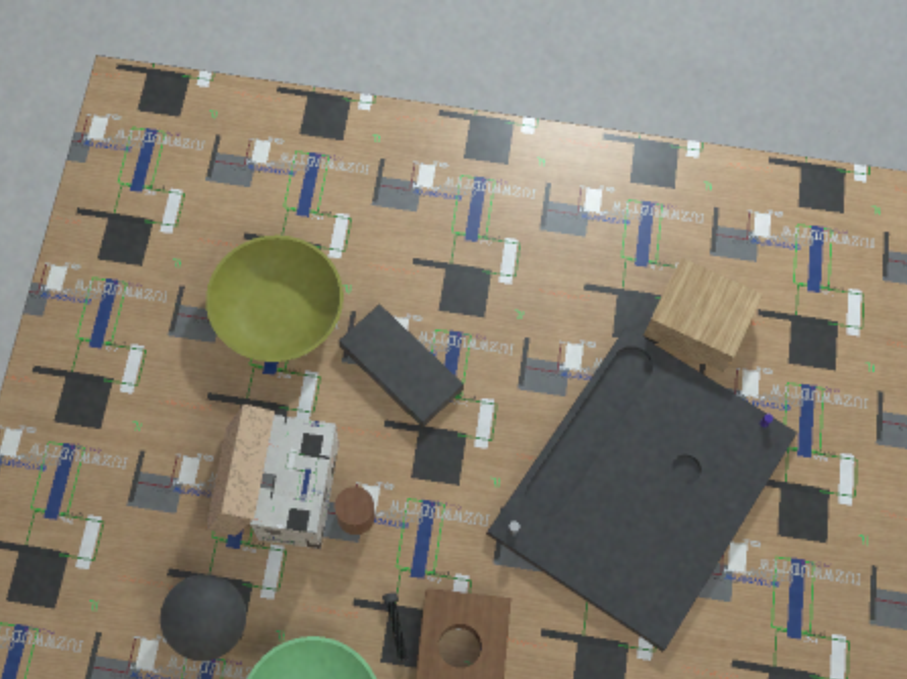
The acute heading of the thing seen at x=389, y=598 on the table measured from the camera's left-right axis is 77 deg.
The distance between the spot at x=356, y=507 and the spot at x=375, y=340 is 15.3 centimeters.
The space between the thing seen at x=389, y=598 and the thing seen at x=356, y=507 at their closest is 5.5 centimeters.
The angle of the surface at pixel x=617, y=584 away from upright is 90 deg.
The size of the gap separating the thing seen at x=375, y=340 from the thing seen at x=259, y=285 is 1.1 centimeters.
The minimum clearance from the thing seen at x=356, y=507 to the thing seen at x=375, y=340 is 7.8 centimeters.
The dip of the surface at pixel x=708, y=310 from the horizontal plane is 0 deg.
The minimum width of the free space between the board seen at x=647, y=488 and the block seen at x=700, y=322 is 0.6 centimeters.
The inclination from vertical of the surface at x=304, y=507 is 90 deg.
